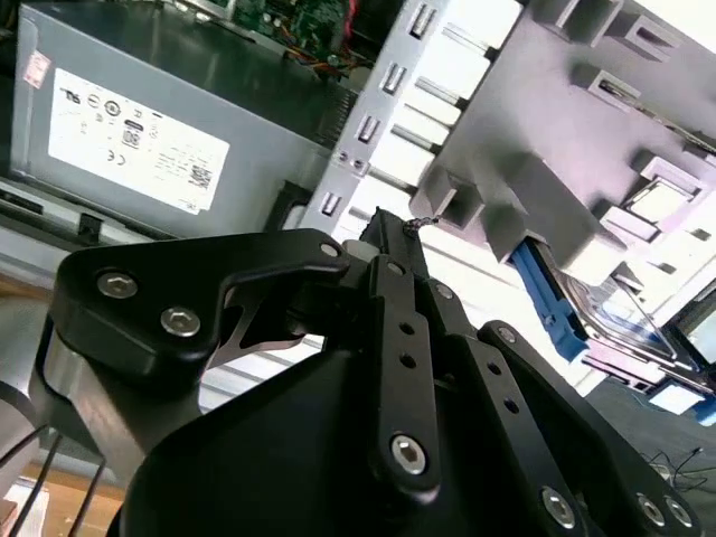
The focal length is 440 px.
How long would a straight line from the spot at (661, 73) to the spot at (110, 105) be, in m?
That's roughly 0.354 meters.
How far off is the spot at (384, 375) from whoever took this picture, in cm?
Depth: 7.7 centimeters.
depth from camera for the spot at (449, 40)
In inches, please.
That's 12.4 inches.
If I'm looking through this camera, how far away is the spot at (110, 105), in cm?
It's about 19.4 centimeters away.
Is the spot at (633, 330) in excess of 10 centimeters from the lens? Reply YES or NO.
YES.
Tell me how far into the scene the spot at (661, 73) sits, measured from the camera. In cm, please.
About 31.2 centimeters from the camera.
